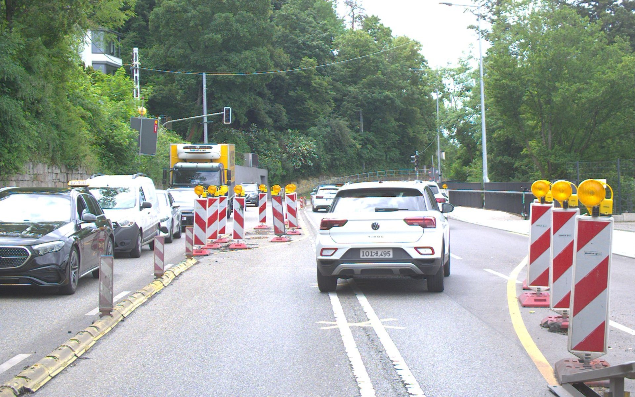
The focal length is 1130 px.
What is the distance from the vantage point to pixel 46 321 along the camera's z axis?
1273 centimetres

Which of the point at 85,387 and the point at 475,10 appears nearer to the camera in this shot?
the point at 85,387

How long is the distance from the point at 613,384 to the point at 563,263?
15.7 ft

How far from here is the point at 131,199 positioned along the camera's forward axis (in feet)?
85.9

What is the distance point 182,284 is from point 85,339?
6.76 metres

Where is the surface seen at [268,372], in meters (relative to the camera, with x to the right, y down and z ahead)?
(-0.39, 1.46, 9.38)

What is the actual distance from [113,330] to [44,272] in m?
3.76

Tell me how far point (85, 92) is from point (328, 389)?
120ft

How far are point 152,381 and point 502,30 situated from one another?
57.5 metres

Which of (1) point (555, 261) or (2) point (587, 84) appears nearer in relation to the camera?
(1) point (555, 261)

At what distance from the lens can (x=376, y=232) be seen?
1479cm

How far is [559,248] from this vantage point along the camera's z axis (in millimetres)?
11366

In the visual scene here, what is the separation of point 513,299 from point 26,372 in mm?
7414

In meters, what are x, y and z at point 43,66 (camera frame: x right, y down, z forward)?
(-7.54, -3.54, 31.41)

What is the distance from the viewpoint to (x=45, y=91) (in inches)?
1198

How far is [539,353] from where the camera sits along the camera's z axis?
10.4 meters

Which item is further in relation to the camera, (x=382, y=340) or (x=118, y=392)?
(x=382, y=340)

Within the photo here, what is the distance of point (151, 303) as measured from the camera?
47.9 ft

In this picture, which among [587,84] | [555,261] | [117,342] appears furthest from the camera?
[587,84]

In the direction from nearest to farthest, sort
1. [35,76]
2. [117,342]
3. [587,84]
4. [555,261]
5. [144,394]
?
[144,394], [117,342], [555,261], [35,76], [587,84]

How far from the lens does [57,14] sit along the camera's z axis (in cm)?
3245

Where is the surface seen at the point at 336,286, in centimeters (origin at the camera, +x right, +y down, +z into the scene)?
(28, 124, 1526)

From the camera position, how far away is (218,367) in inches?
379
